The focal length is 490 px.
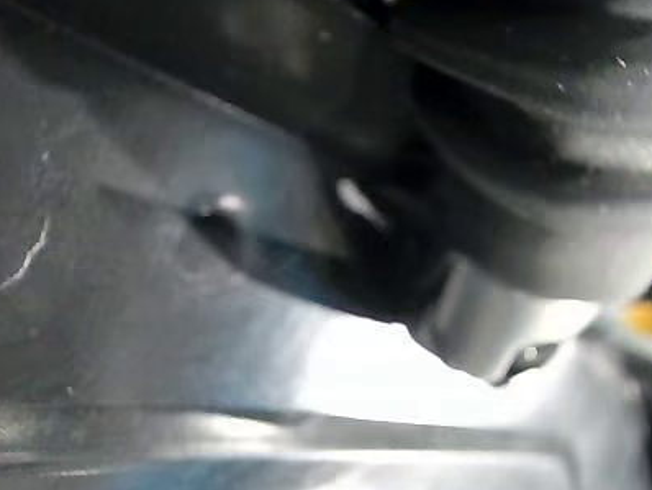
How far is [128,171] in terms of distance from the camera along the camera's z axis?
9.5 cm

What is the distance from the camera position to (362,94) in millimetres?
108

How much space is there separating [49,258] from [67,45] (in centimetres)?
3.9

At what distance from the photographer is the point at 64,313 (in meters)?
0.092

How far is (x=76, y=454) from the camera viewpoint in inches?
3.71

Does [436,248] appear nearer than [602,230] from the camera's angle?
No

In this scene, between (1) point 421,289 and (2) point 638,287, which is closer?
(2) point 638,287

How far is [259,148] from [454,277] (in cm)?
5.1

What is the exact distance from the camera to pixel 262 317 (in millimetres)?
117

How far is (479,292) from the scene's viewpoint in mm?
102

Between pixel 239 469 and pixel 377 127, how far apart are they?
0.085m

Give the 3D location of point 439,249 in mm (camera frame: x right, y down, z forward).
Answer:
(24, 1, 109)

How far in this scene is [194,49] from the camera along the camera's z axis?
0.095m

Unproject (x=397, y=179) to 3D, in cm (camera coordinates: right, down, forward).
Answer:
(1.7, -1.6, 12.1)

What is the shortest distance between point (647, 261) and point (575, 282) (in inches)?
0.43

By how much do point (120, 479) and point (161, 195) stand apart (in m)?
0.058

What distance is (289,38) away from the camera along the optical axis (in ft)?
0.322

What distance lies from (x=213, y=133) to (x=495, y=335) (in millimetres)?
72

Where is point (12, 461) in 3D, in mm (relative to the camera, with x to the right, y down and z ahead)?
(-57, 39, 88)

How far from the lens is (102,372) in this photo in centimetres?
9.8
